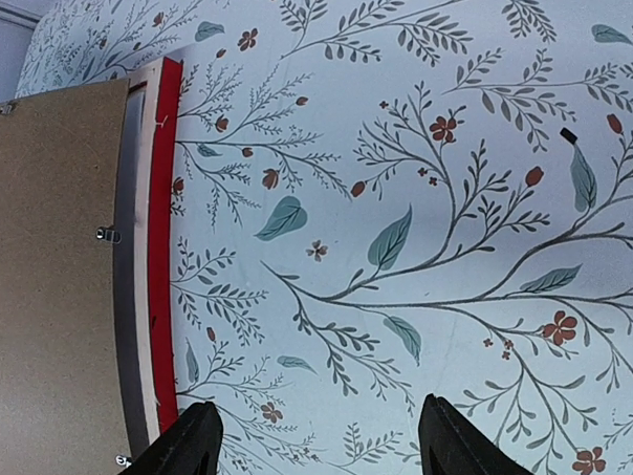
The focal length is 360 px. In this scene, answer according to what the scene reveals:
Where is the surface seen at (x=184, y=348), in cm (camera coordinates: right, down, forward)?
(-9.1, 7.7, 22.7)

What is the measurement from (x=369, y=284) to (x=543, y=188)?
94mm

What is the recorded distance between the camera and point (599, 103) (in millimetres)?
120

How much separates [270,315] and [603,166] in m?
0.19

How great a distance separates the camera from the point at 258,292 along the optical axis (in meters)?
0.20

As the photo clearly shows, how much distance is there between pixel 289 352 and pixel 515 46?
198 millimetres

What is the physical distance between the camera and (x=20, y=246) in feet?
0.67

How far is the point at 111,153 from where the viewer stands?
0.21 meters

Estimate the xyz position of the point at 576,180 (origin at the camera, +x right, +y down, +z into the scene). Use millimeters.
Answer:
(115, -25, 127)

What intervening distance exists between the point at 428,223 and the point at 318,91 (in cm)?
9.3

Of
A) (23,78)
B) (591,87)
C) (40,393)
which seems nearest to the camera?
(591,87)

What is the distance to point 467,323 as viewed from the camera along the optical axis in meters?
0.15

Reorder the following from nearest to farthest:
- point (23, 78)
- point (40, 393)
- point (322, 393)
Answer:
point (322, 393) → point (40, 393) → point (23, 78)

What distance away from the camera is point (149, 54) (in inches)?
10.20

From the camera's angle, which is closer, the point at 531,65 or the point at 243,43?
the point at 531,65

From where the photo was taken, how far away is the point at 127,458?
0.20 metres

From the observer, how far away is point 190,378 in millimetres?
226

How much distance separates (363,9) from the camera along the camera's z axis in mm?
173

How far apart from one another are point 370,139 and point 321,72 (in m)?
0.05

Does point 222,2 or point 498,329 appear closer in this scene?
point 498,329

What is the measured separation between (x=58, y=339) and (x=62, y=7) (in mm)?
548

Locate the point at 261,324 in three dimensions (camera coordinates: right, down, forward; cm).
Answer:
(-3.1, 5.0, 19.9)

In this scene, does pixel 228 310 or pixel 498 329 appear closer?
pixel 498 329
